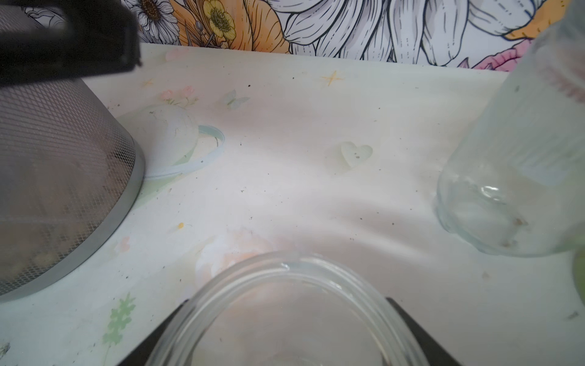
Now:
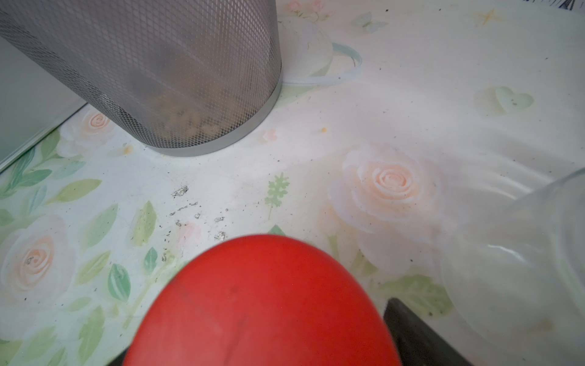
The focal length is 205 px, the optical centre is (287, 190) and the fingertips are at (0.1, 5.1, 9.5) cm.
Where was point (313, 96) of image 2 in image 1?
[174, 187]
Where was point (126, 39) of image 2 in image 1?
out of view
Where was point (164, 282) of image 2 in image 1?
out of view
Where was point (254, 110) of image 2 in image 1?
[99, 221]
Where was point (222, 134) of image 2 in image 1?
[60, 260]
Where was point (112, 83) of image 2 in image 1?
out of view
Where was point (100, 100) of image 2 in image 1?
out of view
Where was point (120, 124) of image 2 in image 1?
out of view
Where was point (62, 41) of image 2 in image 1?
out of view
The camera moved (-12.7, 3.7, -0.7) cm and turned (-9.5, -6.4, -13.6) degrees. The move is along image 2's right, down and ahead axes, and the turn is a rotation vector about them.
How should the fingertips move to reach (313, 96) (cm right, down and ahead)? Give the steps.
Match in image 1: (174, 187)
Lens distortion: small
With the camera's turn undone = (174, 187) rotated by (9.5, 6.4, 13.6) degrees = (207, 131)
Parallax in x = 207 - 313 = -106 px
Pixels from centre = 207 - 287 = -80 px
Depth = (focal length × move right - pixels from centre × move ahead) / parallax = (205 × (-12.7) - (-80) × (-0.7)) / (-106) = (-2603.5 - 56) / (-106) = -2659.5 / (-106) = 25.1 cm
Right of the camera ≈ 3.2 cm
Down from the camera ≈ -10.8 cm
From the fingertips = (right, down, depth) - fingertips = (3.2, -10.8, 25.1) - (0.1, 5.1, 9.5) = (3.1, -15.9, 15.6) cm
Is that point where the fingertips would close? no
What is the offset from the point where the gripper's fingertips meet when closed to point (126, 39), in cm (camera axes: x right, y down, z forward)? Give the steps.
Match in image 1: out of view, so can't triangulate
Depth ≈ 12.9 cm
Right of the camera ≈ -10.1 cm
Down from the camera ≈ -8.9 cm
From the fingertips = (right, down, depth) - fingertips = (-10.1, -8.9, 12.9) - (0.1, 5.1, 9.5) = (-10.2, -14.0, 3.4) cm
Is that point where the fingertips would close? no
